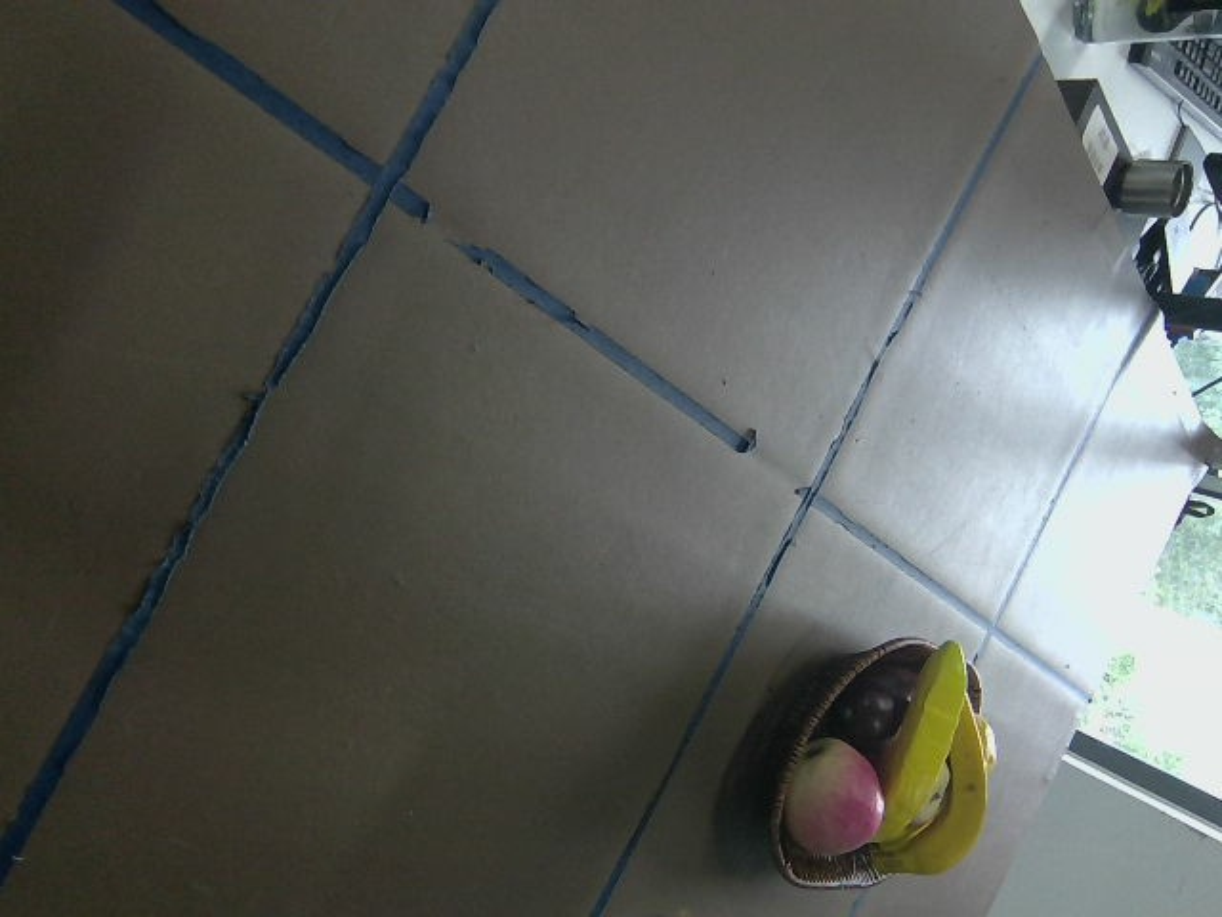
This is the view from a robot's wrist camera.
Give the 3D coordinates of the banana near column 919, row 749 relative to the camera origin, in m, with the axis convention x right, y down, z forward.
(0.238, 0.222, 0.687)

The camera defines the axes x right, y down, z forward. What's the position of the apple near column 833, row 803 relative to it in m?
(0.163, 0.250, 0.655)

